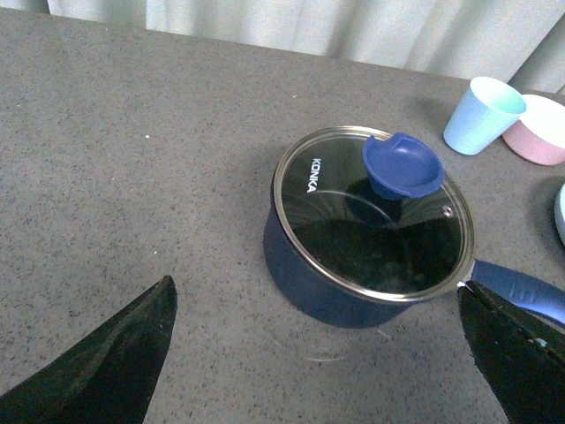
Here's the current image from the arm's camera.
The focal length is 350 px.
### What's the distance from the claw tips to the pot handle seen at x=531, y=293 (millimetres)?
Approx. 241 millimetres.

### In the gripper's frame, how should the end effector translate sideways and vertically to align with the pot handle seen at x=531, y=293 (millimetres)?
Right 178 millimetres and down 110 millimetres.

